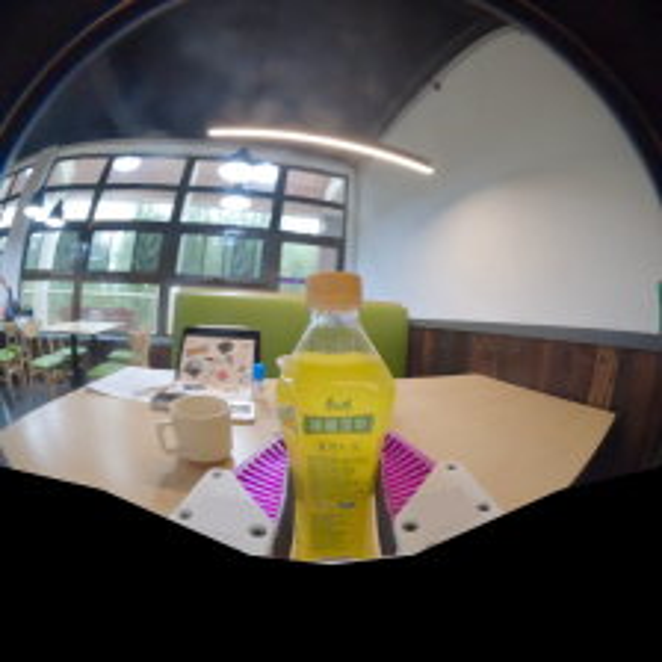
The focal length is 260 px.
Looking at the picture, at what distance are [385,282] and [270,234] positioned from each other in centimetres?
162.2

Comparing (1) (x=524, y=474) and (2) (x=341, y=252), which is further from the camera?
(2) (x=341, y=252)

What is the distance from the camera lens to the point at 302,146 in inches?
95.65

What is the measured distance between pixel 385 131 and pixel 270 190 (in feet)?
5.315

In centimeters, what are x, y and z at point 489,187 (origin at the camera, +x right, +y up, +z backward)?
(83.4, 75.7, -102.4)

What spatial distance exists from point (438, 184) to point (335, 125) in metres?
1.663

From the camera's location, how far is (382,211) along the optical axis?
230.0 cm

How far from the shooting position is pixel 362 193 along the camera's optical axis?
283.7 centimetres

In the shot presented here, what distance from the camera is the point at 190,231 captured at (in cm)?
264.0

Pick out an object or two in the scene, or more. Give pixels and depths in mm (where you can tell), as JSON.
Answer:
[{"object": "orange cap", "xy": [335, 291]}, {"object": "pale wooden worktop", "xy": [503, 415], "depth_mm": 481}, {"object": "white ceramic mug", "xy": [199, 427], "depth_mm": 248}]

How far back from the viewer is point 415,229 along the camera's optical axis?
5.812 ft

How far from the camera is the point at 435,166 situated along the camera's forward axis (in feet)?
4.777

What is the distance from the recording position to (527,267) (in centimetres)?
85.8

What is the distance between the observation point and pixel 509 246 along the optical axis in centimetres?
95.1

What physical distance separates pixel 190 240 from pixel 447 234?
2.774 metres

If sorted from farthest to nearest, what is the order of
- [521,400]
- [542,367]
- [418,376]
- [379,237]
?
1. [379,237]
2. [418,376]
3. [542,367]
4. [521,400]

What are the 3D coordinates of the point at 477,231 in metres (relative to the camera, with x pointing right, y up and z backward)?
(0.785, 0.530, -1.169)

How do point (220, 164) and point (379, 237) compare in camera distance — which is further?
point (220, 164)
